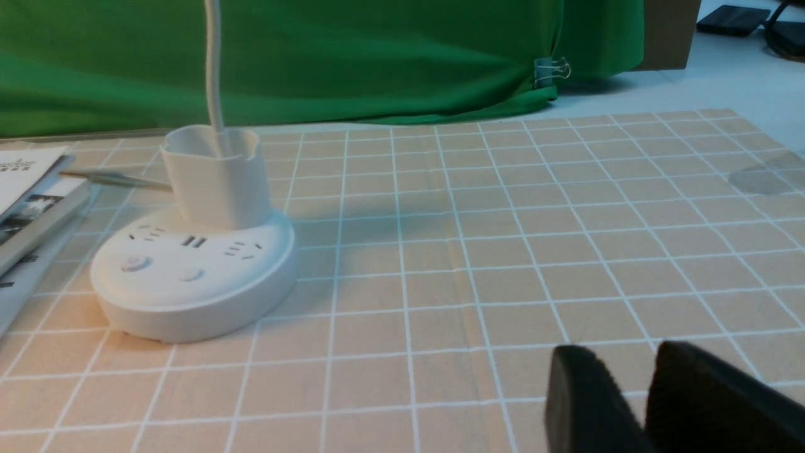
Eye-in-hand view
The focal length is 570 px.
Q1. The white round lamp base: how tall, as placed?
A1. 3 centimeters

